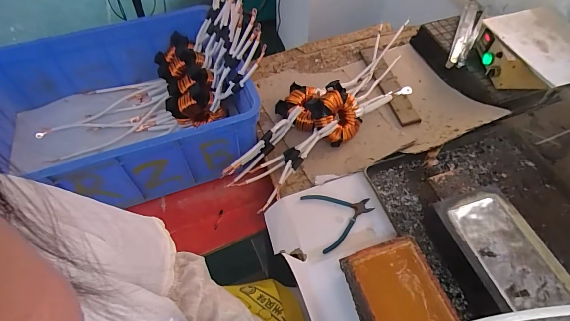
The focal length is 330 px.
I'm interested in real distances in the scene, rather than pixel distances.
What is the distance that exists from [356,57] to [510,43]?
385 mm

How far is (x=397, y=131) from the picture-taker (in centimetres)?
82.9

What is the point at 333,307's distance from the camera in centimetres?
58.4

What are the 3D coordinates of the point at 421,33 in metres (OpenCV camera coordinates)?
(0.411, -0.384, 1.007)

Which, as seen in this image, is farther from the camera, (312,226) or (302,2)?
(302,2)

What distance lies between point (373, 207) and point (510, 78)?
0.472 meters

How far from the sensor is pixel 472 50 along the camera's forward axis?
910 millimetres

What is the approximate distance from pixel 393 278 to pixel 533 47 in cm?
65.9

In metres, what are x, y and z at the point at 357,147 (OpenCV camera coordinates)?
(0.178, -0.032, 0.817)

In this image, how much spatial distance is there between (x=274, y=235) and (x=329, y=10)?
47.53 inches

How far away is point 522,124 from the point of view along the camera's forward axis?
838 mm

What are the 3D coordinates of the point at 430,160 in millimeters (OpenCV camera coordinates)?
(316, 1, 725)

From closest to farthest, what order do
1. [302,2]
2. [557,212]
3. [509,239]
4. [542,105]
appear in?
[509,239] < [557,212] < [542,105] < [302,2]

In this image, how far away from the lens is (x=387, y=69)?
93.5cm

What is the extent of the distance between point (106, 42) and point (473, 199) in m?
0.978

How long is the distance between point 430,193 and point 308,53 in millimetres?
535

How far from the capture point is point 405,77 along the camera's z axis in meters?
0.940

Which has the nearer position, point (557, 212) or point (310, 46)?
point (557, 212)

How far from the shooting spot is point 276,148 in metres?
0.819

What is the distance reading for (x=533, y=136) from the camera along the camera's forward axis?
0.816 meters

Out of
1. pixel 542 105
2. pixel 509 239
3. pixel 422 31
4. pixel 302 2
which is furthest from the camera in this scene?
pixel 302 2

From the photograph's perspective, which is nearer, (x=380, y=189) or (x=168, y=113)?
(x=380, y=189)

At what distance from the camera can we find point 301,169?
2.556ft
